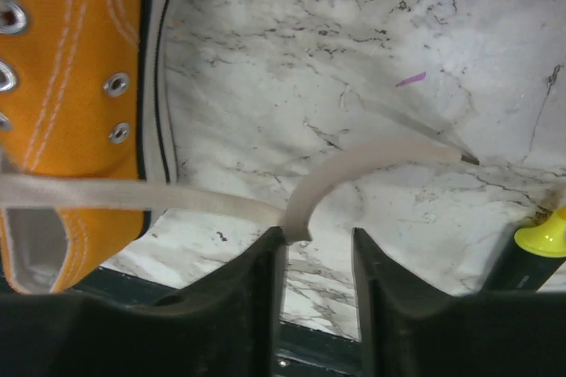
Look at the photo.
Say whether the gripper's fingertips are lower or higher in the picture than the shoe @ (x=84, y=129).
lower

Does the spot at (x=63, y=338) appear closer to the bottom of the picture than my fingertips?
yes

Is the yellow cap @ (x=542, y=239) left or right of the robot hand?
right

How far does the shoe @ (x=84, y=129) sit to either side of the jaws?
left: 73 millimeters

